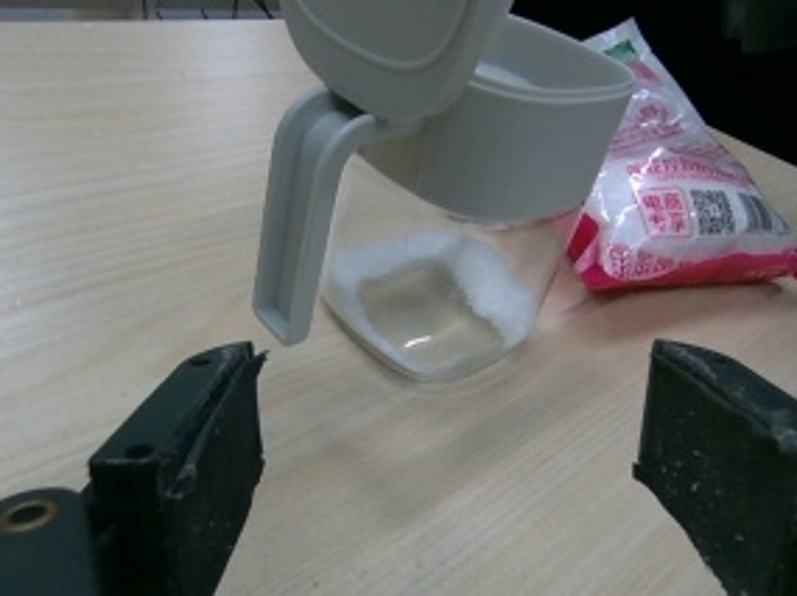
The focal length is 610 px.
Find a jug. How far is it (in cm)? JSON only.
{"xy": [448, 132], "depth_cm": 15.8}
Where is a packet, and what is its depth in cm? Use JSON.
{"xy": [678, 225], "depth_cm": 26.4}
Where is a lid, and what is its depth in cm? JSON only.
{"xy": [390, 48], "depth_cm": 13.7}
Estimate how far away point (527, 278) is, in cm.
19.8
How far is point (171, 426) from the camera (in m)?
0.071
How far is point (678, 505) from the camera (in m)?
0.090
